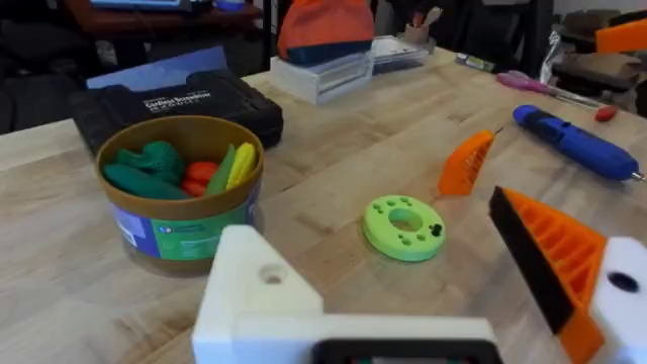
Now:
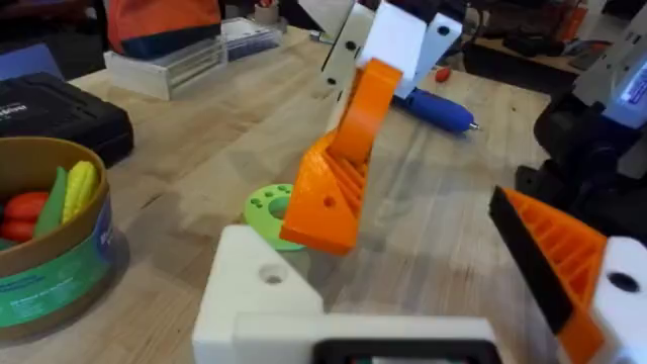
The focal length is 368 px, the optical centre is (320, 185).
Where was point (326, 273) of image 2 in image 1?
[433, 291]
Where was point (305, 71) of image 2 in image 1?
[445, 92]
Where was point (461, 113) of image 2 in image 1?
[622, 159]
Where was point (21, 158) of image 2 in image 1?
[204, 133]
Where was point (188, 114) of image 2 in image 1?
[329, 119]
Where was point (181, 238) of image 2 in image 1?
[306, 225]
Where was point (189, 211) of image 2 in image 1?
[317, 204]
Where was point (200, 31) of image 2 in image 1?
[353, 45]
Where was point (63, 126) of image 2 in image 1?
[233, 114]
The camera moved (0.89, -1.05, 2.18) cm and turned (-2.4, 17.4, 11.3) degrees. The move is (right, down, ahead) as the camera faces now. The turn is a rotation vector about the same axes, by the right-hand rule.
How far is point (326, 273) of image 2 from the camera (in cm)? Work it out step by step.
Match in image 1: (433, 291)
Lens distortion: small
Corrected for the turn = (433, 291) rotated by (2.4, -17.4, -11.3) degrees = (334, 258)
Parallax in y = 258 − 273 = -15 px
Pixels from centre = 258 − 185 = 73 px
Depth = (focal length × move down − pixels from centre × move ahead) ÷ parallax = (368 × (-1.05) − 73 × 2.18) ÷ (-15) = (-386.4 − 159.14) ÷ (-15) = -545.54 ÷ (-15) = 36.4 cm
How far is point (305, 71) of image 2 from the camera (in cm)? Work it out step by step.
Match in image 1: (445, 92)
Lens distortion: small
Corrected for the turn = (445, 92) rotated by (2.4, -17.4, -11.3) degrees = (309, 69)
Parallax in x = 309 − 305 = 4 px, too small to triangulate
Depth ≈ 76.4 cm
